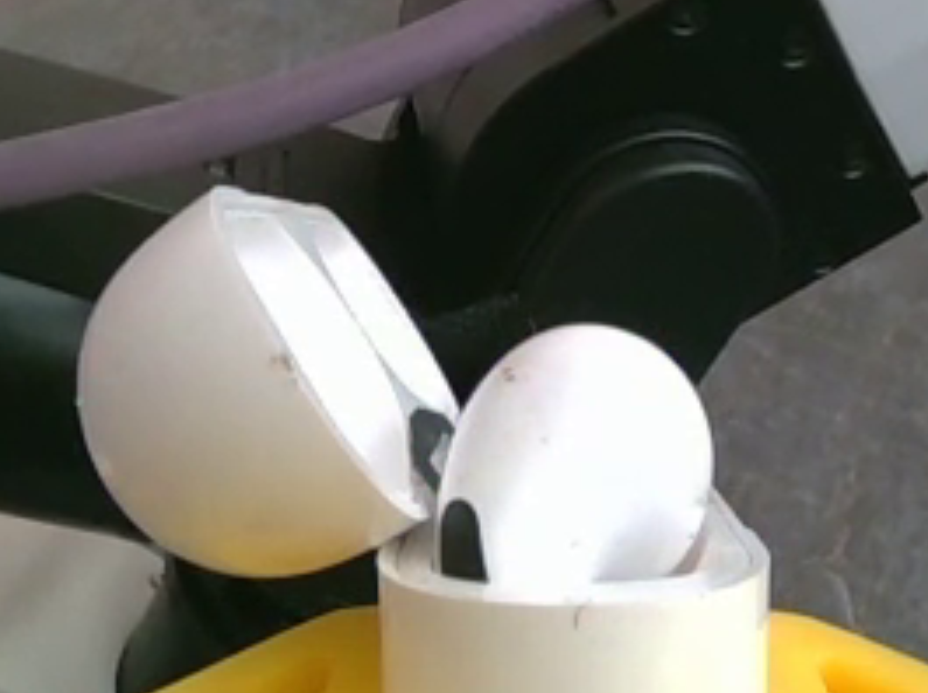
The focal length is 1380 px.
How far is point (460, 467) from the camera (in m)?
0.073
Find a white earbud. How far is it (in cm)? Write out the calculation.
Location: (579, 470)
Opposite edges: (446, 463), (712, 463)
Apparent size = 712 - 446 = 266 px
Actual size ≈ 1.5 cm
Depth = focal length × actual size / apparent size = 1380 × 1.5 / 266 = 7.8 cm
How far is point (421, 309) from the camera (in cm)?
20.7
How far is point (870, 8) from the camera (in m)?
0.189
